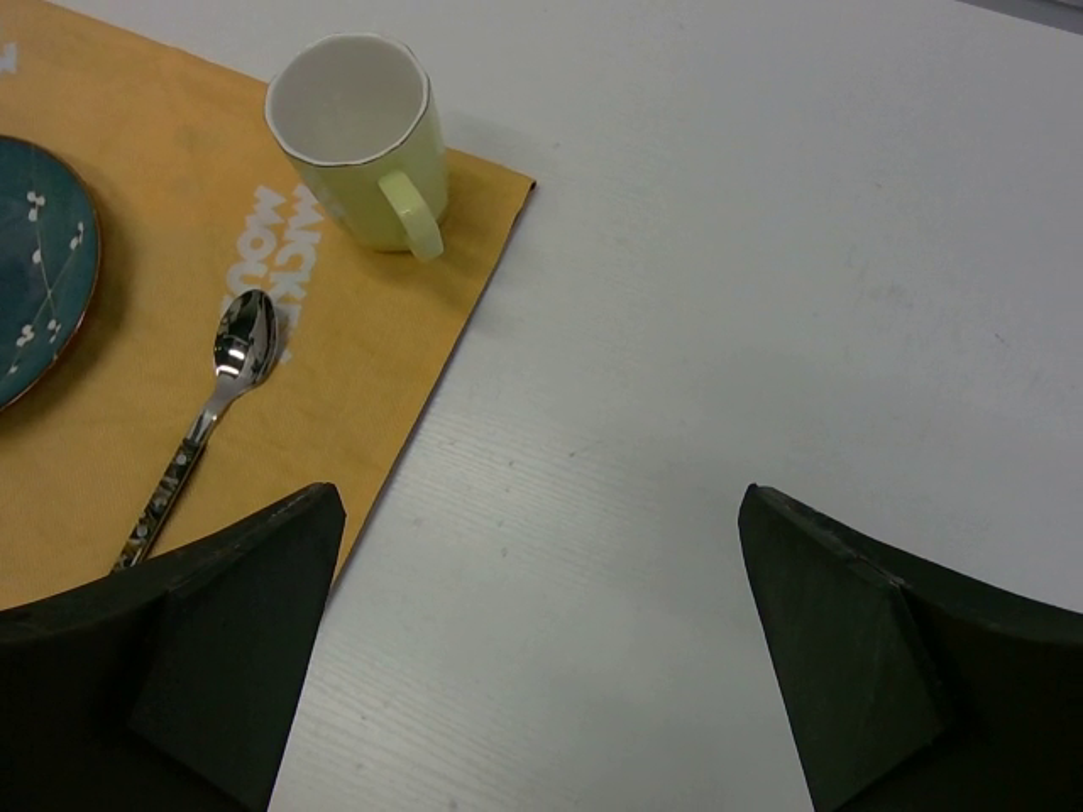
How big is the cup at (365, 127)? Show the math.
Real size ~ 12.2 cm
Opposite edges: (311, 46), (442, 243)
Apparent size = sqrt((442 - 311)**2 + (243 - 46)**2) = 237 px
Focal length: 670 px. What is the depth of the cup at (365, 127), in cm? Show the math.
Distance from the camera = focal length * real size / apparent size = 670 * 12.2 / 237 = 34.5 cm
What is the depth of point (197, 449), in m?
0.392
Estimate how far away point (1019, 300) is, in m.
0.399
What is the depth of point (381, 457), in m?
0.387
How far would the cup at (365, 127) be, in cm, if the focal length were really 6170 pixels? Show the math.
Distance from the camera = focal length * real size / apparent size = 6170 * 12.2 / 237 = 317.6 cm
